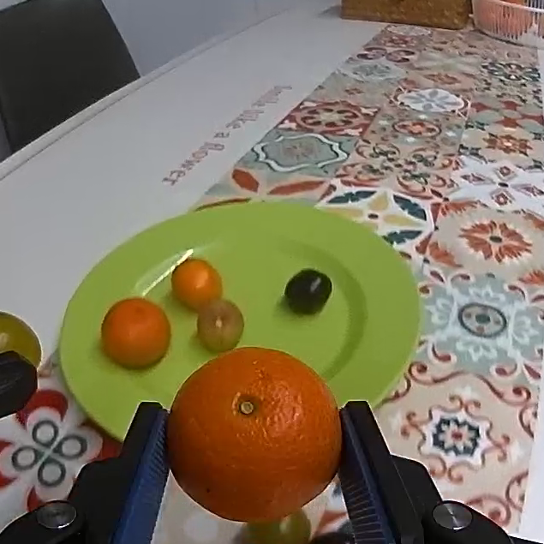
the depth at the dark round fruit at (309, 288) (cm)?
Approximately 31.0cm.

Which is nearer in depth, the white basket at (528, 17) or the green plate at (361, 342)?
The green plate.

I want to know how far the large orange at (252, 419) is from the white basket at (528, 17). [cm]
Approximately 95.8cm.

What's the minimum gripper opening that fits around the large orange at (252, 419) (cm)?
Approximately 3.5cm.

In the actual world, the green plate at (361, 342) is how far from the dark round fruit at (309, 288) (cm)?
Approximately 4.6cm.

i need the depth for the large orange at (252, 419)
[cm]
Approximately 9.8cm.

